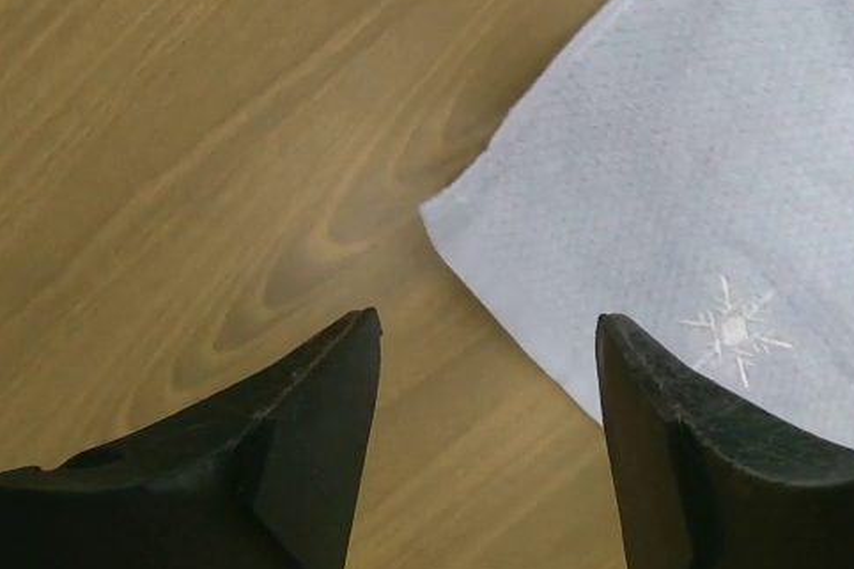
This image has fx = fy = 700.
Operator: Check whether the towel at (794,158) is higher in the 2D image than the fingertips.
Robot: yes
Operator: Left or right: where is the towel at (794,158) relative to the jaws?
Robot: right
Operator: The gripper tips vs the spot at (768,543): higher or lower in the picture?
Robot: higher
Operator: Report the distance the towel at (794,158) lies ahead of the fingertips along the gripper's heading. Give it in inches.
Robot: 4.0
